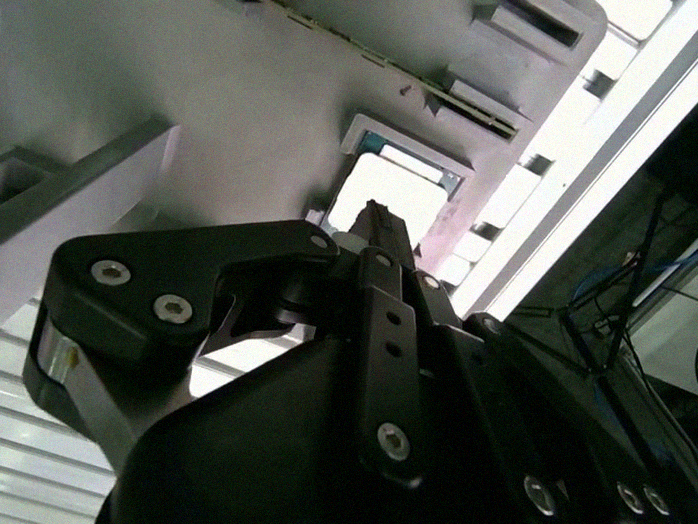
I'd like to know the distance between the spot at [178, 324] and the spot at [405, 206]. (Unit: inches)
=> 5.2 inches
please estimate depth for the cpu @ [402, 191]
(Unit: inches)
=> 7.3 inches
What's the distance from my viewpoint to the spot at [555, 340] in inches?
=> 48.8 inches
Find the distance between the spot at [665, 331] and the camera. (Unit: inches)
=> 45.0 inches
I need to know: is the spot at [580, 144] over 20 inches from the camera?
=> no
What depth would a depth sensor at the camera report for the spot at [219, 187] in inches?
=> 8.1 inches
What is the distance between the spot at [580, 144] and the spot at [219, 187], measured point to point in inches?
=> 6.6 inches
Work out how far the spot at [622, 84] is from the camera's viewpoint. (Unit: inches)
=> 7.1 inches
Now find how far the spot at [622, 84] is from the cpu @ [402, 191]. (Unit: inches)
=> 4.0 inches
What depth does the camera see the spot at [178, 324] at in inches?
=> 2.9 inches
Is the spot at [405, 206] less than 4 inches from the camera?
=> no
